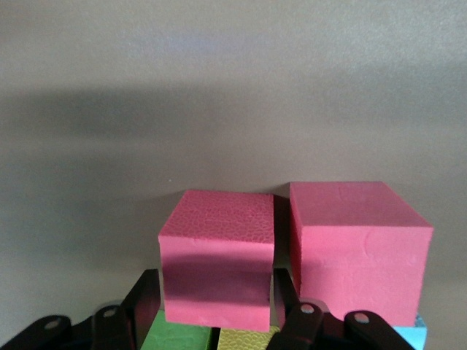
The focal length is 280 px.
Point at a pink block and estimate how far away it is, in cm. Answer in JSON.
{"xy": [216, 238], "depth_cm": 14.1}
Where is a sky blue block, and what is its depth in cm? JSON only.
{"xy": [416, 335], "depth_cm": 14.9}
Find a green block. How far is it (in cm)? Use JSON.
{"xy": [166, 335], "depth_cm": 21.9}
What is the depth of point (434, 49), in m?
0.154
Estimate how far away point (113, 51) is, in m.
0.173
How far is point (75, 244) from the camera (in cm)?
22.6
